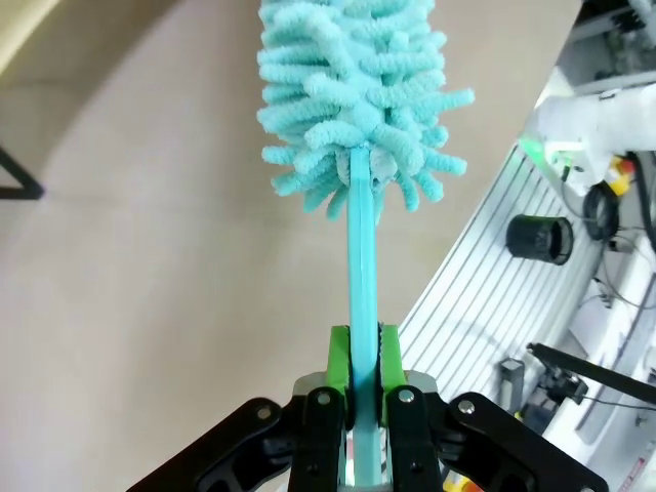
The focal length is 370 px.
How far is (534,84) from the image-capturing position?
43.4 cm

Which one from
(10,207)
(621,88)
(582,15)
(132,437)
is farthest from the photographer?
(582,15)

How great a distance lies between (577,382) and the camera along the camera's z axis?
2.004 feet

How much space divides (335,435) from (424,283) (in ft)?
1.09

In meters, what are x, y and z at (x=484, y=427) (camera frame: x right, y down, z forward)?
(0.042, 0.048, 0.087)

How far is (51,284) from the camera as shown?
27.7cm

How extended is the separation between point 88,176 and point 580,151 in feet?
2.43

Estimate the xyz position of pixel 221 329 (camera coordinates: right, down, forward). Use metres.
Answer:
(-0.101, 0.073, 0.337)

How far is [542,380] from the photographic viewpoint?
664 mm

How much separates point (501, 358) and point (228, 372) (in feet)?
1.80

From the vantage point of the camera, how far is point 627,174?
0.63 meters

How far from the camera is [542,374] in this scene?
0.67m

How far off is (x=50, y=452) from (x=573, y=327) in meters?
0.98

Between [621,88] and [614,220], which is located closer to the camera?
[621,88]

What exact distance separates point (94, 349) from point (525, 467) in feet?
1.16

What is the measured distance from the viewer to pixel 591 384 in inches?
24.48

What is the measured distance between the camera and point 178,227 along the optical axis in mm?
313

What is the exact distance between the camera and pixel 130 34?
0.27 m

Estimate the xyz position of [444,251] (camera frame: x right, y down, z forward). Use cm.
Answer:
(13.1, 0.0, 40.9)

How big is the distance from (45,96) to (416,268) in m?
0.42

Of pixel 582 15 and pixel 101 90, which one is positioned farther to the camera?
pixel 582 15

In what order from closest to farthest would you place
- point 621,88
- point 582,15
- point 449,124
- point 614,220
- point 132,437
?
1. point 132,437
2. point 449,124
3. point 621,88
4. point 614,220
5. point 582,15

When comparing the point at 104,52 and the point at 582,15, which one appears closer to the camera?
the point at 104,52
